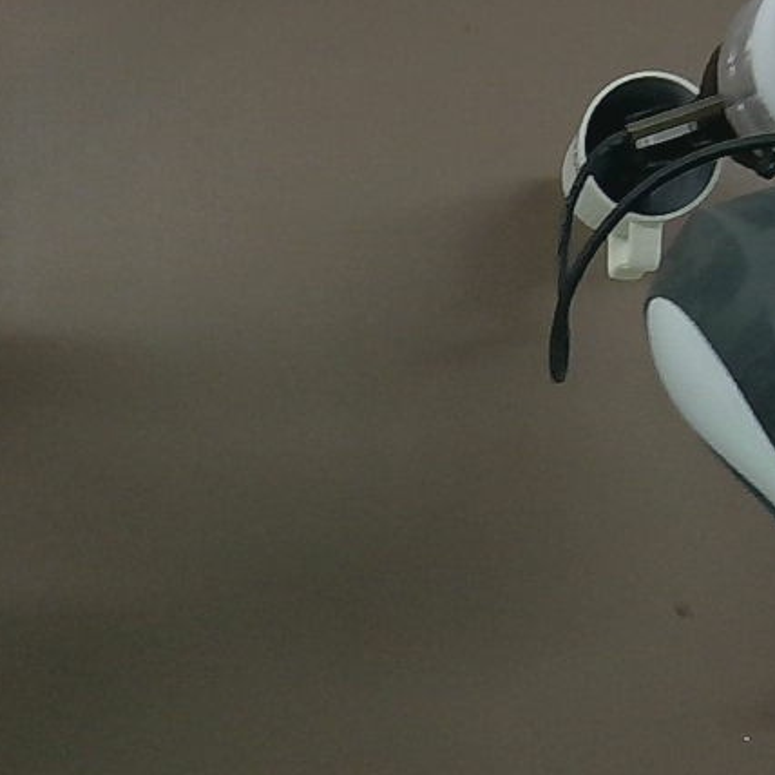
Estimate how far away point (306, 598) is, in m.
0.838
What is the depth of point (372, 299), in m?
0.857
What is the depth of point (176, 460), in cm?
84.7
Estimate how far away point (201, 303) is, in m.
0.853
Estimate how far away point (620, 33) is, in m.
0.877
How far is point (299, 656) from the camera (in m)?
0.835
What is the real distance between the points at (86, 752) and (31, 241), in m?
0.346
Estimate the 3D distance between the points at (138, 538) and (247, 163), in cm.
26.8
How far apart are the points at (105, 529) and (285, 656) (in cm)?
14.9
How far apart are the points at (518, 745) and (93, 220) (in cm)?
46.0
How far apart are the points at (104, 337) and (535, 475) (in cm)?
31.0
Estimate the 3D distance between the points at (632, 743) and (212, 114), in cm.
51.6
